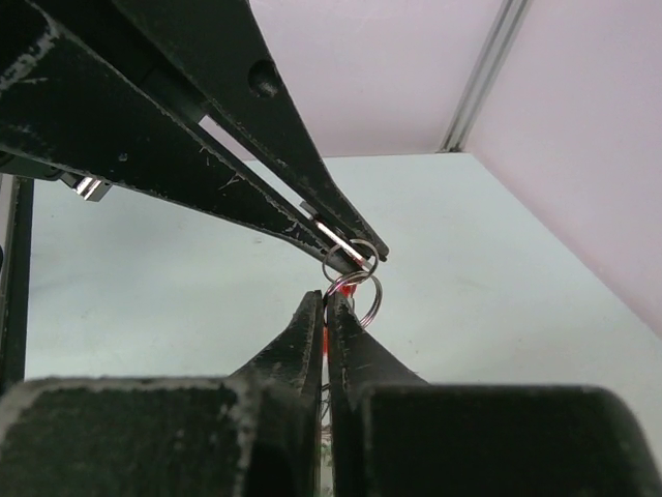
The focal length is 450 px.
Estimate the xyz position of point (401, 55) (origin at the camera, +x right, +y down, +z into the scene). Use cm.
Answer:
(11.4, -31.1, 71.7)

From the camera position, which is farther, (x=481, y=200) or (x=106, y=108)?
(x=481, y=200)

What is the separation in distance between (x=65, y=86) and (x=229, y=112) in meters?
0.03

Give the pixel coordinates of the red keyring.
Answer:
[348, 291]

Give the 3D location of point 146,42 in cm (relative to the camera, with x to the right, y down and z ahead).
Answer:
(-3.4, -3.8, 8.2)

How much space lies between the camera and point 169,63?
0.09m

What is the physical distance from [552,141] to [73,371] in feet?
2.30

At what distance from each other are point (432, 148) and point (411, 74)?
18.5 centimetres

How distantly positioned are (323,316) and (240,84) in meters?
0.06

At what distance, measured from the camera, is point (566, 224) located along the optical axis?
2.253 feet

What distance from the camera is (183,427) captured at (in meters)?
0.03

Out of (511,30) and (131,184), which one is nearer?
(131,184)

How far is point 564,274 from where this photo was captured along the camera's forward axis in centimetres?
62.7

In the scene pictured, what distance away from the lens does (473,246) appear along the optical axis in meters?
0.63

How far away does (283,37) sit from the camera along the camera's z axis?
0.63 m

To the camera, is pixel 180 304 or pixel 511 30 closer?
pixel 180 304

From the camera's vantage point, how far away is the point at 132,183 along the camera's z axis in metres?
0.09

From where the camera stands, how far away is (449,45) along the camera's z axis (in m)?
0.74
